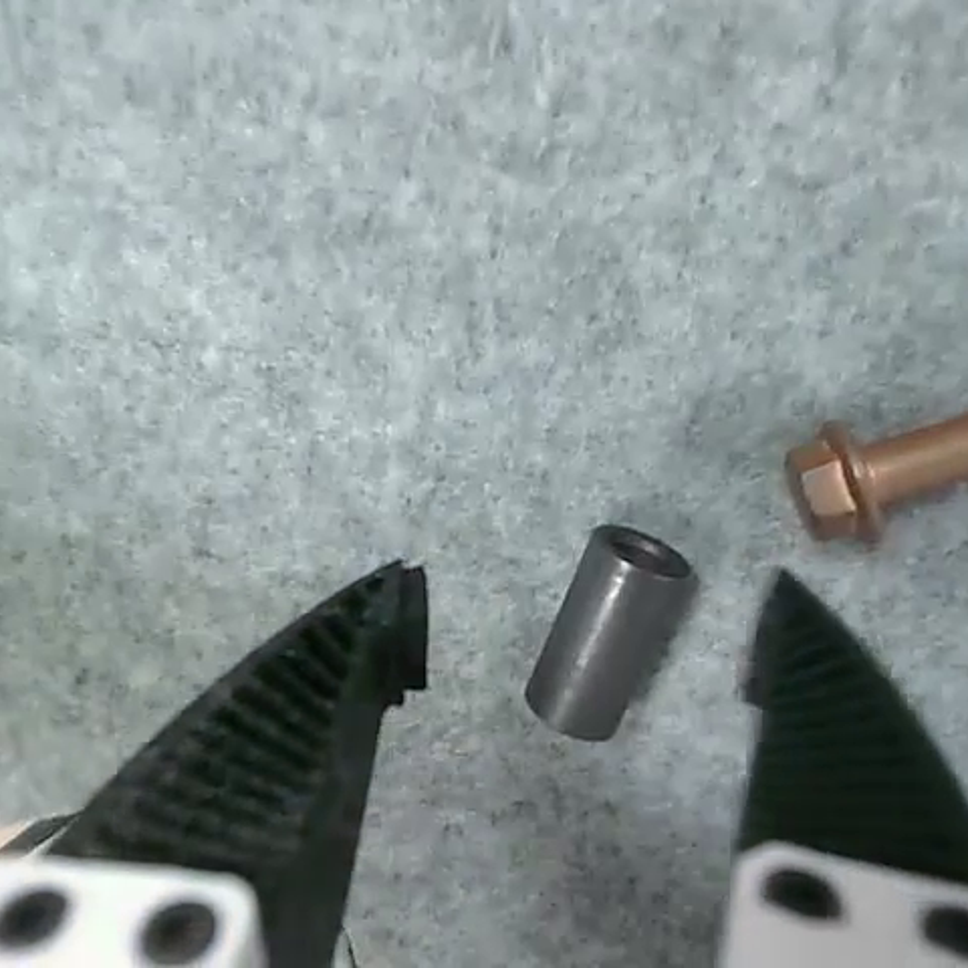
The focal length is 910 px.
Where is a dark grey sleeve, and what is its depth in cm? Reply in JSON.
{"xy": [610, 630], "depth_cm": 15.1}
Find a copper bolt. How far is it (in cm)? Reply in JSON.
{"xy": [956, 448], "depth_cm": 13.8}
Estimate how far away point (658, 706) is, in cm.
17.0
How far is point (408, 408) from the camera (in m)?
0.16
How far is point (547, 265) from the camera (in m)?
0.15
